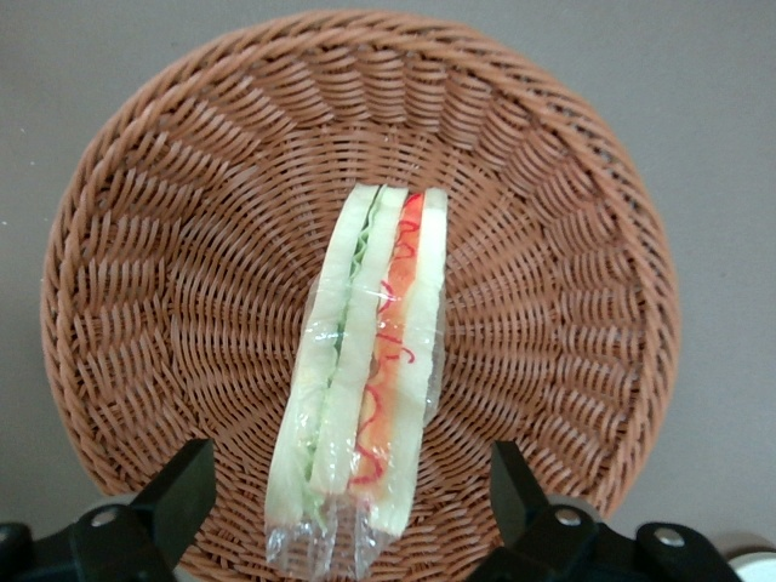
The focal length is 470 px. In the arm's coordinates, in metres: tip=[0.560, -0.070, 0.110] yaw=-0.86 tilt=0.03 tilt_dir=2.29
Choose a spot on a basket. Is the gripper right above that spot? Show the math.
Basket: pixel (183, 243)
Spot straight below the gripper: (356, 447)
Error right in the image ~ -0.102 m
Error up in the image ~ 0.067 m
Image right, in the arm's axes = (cos(yaw), sin(yaw)) = (cos(-0.86), sin(-0.86)) = (0.652, -0.758)
Image up, in the arm's axes = (-sin(yaw), cos(yaw)) = (0.758, 0.652)
Move = error right * image right + error up * image up = -0.102 * (0.652, -0.758) + 0.067 * (0.758, 0.652) = (-0.016, 0.121) m
Target = tip + move = (0.560, -0.070) + (-0.016, 0.121) = (0.544, 0.051) m
Length of the move = sqrt((-0.016)**2 + 0.121**2) = 0.122 m
Lined up (within 0.02 m)? 0.122 >= 0.02, so no
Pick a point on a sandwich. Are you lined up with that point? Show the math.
Sandwich: pixel (364, 388)
Spot straight below the gripper: (356, 447)
Error right in the image ~ 0.002 m
Error up in the image ~ 0.019 m
Image right, in the arm's axes = (cos(yaw), sin(yaw)) = (cos(-0.86), sin(-0.86)) = (0.652, -0.758)
Image up, in the arm's axes = (-sin(yaw), cos(yaw)) = (0.758, 0.652)
Move = error right * image right + error up * image up = 0.002 * (0.652, -0.758) + 0.019 * (0.758, 0.652) = (0.016, 0.011) m
Target = tip + move = (0.560, -0.070) + (0.016, 0.011) = (0.576, -0.059) m
Length of the move = sqrt(0.016**2 + 0.011**2) = 0.019 m
Lined up (within 0.02 m)? 0.019 < 0.02, so yes
